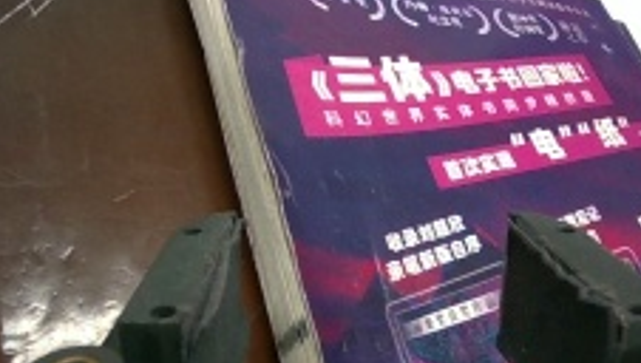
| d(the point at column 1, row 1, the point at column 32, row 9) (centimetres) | 0.7 |
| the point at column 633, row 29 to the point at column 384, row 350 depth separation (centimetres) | 17.8 |
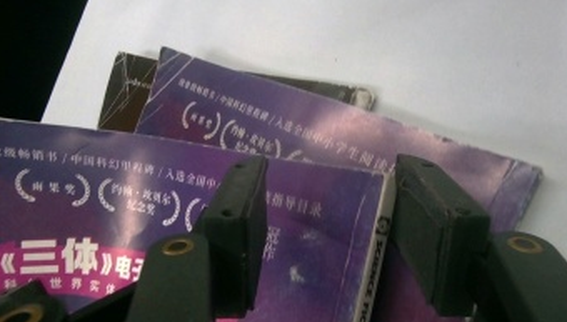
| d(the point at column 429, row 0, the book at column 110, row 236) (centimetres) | 15.1 |
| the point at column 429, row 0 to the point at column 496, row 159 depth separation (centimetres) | 3.4 |
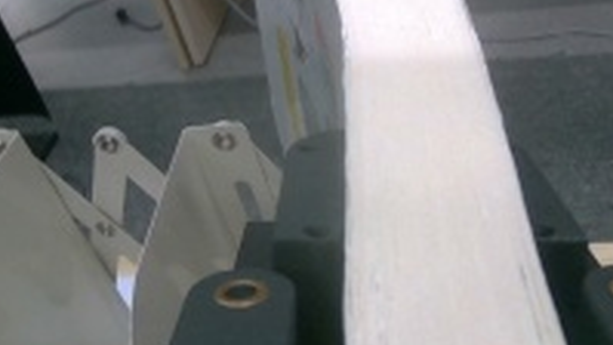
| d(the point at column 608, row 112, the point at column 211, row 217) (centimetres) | 130.2 |
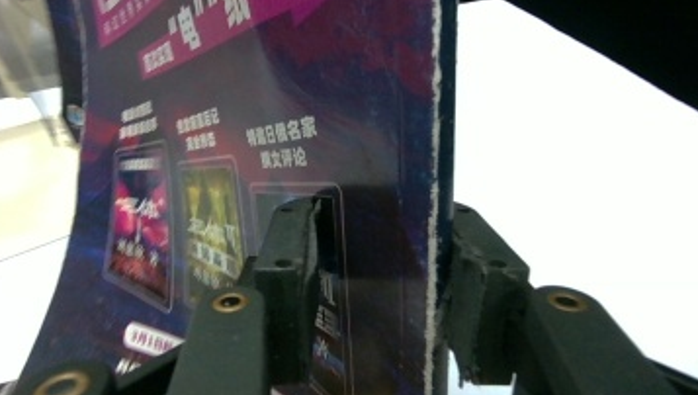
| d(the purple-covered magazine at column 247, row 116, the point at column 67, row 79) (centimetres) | 23.1 |
